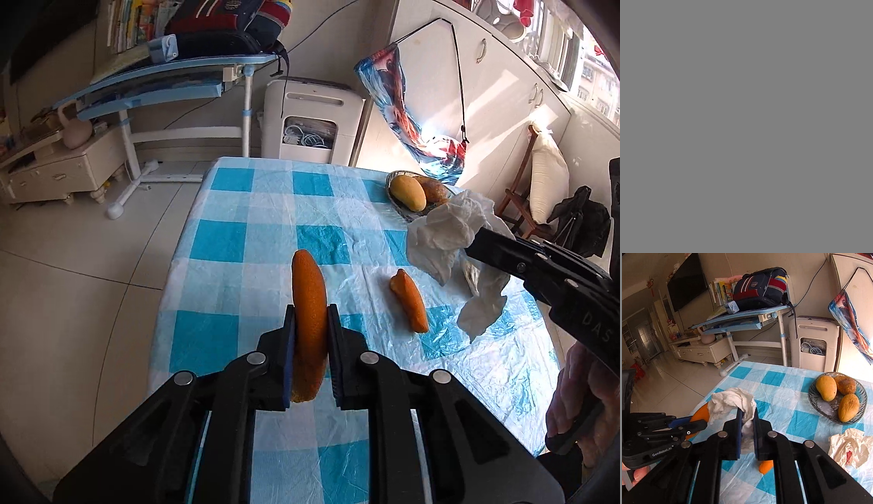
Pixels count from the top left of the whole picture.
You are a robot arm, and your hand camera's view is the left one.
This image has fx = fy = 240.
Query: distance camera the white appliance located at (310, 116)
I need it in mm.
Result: 741
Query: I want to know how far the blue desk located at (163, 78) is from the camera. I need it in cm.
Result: 47.0
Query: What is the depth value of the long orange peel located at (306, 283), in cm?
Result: 12.5
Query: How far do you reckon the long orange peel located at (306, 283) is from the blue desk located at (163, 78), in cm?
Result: 77.1
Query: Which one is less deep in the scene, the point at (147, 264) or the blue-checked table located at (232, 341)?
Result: blue-checked table located at (232, 341)
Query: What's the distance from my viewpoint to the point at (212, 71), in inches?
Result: 18.6
